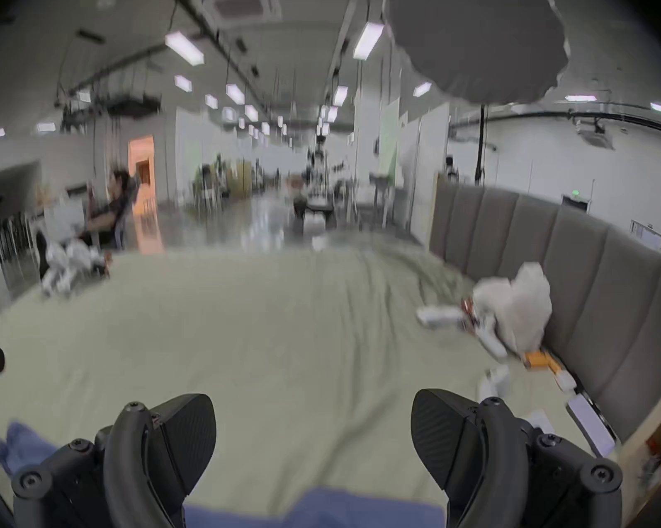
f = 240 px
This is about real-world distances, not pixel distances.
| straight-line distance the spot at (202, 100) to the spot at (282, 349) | 7914 millimeters. |
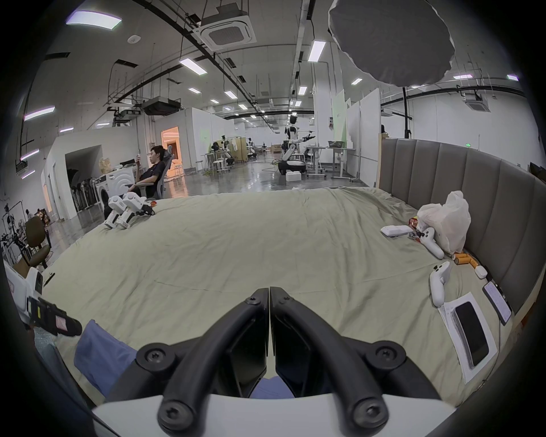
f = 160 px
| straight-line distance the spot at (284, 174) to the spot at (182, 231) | 3662 millimeters. |
